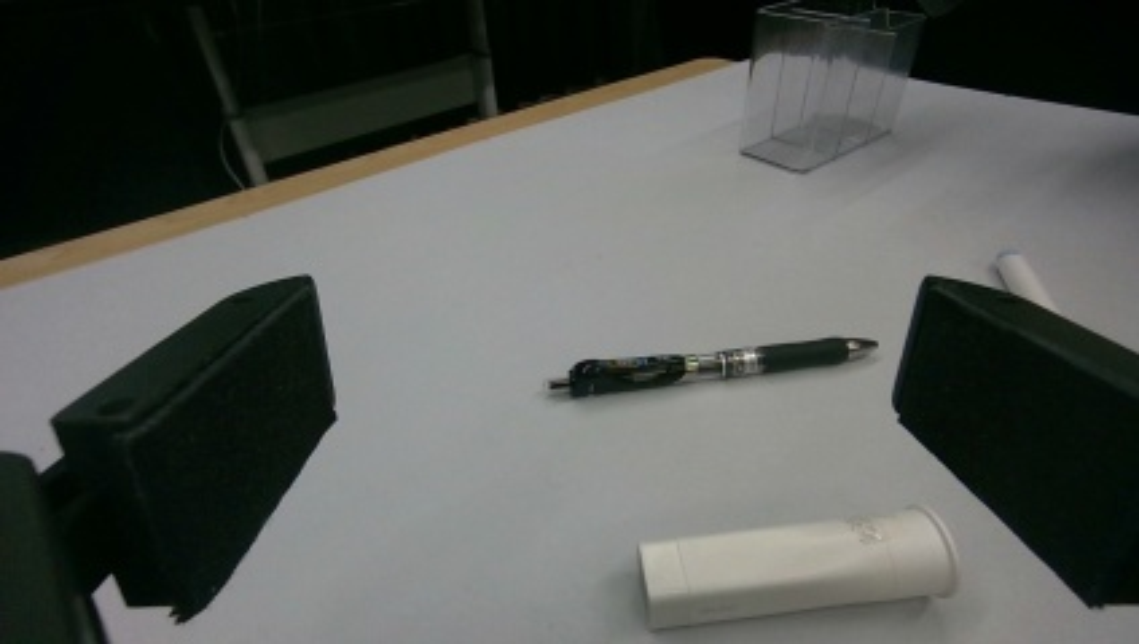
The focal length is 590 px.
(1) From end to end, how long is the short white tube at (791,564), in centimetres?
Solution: 8.9cm
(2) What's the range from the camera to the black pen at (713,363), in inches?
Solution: 10.0in
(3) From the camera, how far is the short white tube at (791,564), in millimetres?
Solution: 167mm
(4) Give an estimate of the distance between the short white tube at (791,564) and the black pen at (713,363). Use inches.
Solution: 4.0in
